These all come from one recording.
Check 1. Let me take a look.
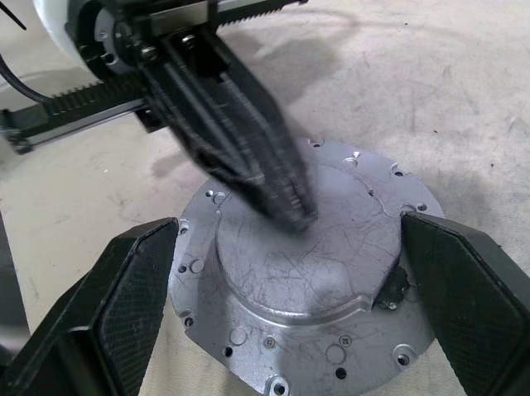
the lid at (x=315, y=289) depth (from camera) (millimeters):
89
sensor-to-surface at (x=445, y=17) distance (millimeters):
209
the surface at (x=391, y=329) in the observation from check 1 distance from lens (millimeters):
85
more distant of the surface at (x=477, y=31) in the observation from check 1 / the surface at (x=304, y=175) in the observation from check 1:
surface at (x=477, y=31) in the observation from check 1
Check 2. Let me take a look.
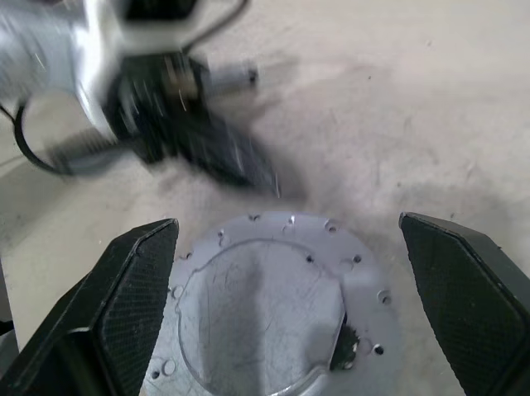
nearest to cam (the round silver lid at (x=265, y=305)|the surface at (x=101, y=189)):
round silver lid at (x=265, y=305)
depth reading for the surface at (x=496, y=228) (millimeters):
144
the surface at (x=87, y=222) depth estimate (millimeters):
217
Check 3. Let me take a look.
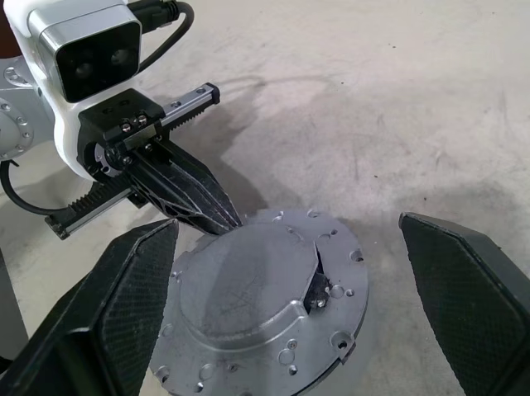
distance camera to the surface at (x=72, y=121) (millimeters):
167
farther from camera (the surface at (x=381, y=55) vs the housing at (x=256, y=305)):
surface at (x=381, y=55)
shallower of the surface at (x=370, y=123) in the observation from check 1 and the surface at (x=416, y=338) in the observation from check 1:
surface at (x=416, y=338) in the observation from check 1
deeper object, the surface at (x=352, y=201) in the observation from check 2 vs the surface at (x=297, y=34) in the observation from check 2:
surface at (x=297, y=34) in the observation from check 2
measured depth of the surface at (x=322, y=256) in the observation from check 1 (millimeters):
94
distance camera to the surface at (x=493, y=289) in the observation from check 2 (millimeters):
61
